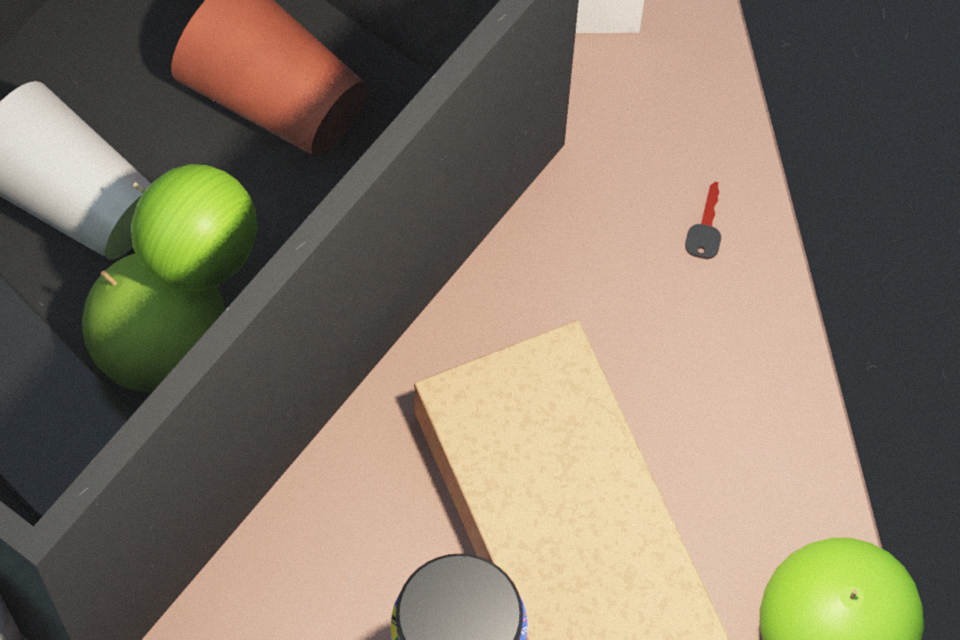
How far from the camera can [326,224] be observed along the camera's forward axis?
122.3cm

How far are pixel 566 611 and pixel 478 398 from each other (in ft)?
0.403

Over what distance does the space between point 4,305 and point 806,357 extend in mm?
436

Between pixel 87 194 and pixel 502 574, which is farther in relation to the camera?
pixel 87 194

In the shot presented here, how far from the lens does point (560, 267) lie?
1.456 m

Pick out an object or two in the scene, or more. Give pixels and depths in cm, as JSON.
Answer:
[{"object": "cup", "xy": [66, 171], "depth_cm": 140.6}]

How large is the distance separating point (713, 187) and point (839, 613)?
0.919ft

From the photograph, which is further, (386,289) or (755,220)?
(755,220)

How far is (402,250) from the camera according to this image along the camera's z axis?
1.340 m

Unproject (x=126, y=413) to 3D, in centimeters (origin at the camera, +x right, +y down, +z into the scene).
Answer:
(-18.8, 5.0, 140.8)

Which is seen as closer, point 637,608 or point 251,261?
point 637,608

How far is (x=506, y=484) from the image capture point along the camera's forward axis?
53.45 inches

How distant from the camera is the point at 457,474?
1.359m

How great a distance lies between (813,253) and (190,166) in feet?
3.338

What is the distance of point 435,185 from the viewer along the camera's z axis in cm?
131.9

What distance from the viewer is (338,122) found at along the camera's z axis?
1449 millimetres

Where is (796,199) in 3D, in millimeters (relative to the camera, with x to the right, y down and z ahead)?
(273, -104, 2283)

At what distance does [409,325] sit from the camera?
144.0cm
